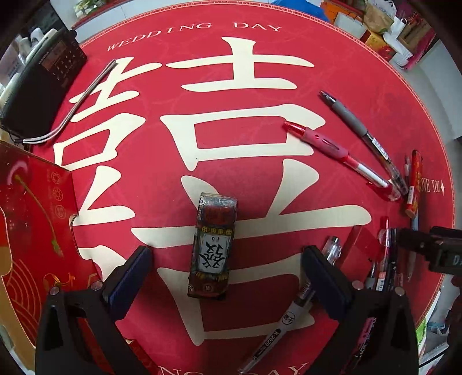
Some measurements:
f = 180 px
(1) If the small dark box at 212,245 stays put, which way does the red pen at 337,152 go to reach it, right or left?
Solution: Left
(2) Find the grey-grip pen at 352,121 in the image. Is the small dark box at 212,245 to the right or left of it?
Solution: Left
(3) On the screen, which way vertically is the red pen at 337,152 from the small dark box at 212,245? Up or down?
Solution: Up
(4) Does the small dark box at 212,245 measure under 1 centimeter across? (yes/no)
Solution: No
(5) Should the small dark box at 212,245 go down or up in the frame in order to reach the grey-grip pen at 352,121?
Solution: Up
